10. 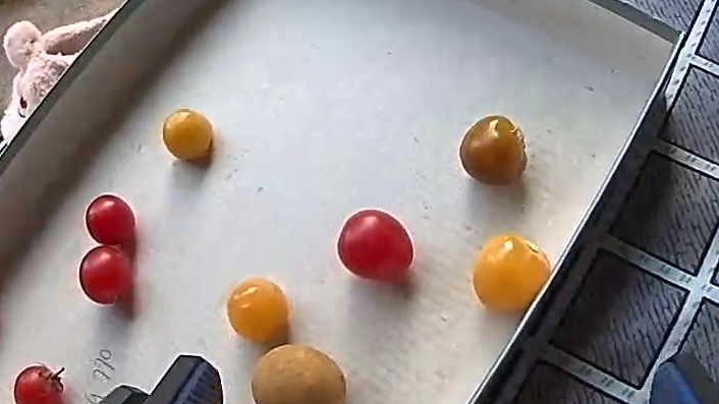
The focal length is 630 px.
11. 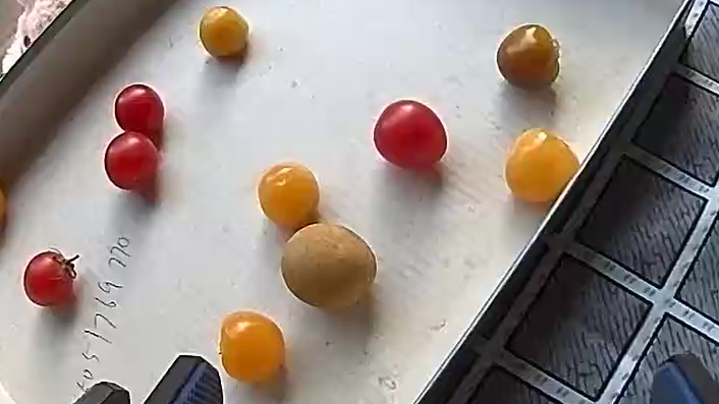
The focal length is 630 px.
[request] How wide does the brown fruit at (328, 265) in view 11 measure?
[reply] roughly 3.0 centimeters
